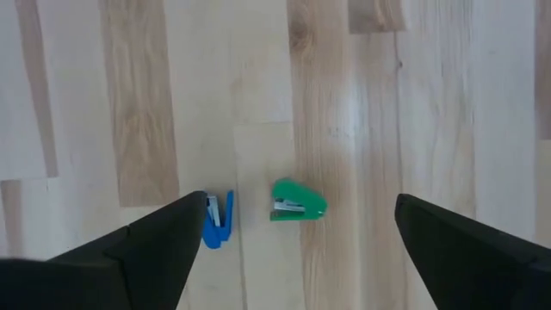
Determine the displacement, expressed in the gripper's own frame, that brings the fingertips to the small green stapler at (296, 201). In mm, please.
2 mm right / 40 mm down / 73 mm forward.
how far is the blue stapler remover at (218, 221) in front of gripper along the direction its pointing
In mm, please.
About 70 mm.
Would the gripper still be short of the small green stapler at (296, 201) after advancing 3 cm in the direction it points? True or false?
True.
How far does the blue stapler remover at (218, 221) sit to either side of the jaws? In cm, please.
5.2 cm left.
